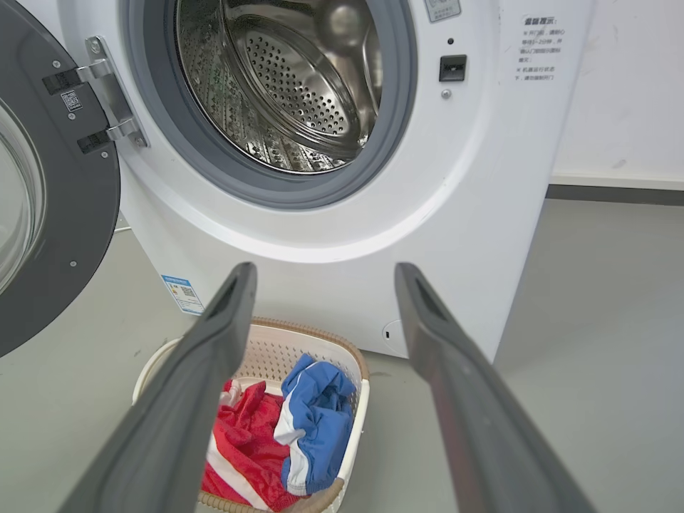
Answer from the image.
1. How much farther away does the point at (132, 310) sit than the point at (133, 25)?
0.438 metres
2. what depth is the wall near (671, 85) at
0.751 metres
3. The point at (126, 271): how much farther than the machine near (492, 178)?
0.575 metres
